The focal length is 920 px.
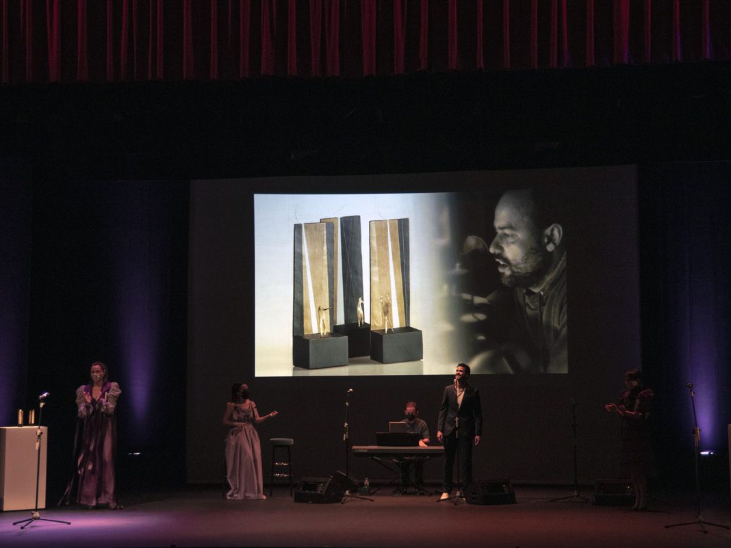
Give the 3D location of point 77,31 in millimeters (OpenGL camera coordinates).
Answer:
(-2568, 2168, -8244)

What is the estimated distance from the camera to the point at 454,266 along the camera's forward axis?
11.2m

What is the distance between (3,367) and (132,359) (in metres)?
1.78

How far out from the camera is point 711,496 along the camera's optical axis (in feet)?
32.5

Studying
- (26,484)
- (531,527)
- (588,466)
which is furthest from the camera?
(588,466)

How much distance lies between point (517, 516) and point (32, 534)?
4110 mm

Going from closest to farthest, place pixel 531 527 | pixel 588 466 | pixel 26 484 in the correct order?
pixel 531 527 < pixel 26 484 < pixel 588 466

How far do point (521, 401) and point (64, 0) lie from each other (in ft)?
22.0

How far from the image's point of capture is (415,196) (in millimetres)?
11298

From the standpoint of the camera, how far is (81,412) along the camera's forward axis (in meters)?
9.11

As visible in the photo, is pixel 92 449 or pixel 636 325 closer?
pixel 92 449

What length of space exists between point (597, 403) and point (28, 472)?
20.9 feet

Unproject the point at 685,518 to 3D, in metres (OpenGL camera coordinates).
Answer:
(2.81, -2.15, -8.14)

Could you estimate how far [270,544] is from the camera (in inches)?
266

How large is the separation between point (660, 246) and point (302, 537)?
6.08 meters

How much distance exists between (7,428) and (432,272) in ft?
16.5

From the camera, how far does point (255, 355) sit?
11.3 meters

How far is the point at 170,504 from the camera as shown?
9.36 m

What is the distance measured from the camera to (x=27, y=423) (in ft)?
31.2

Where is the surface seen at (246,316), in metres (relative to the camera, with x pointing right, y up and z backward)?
(-1.46, -0.52, -11.36)

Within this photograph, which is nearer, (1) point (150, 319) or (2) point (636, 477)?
(2) point (636, 477)

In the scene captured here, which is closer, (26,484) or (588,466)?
(26,484)

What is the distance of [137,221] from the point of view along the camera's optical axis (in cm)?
1138
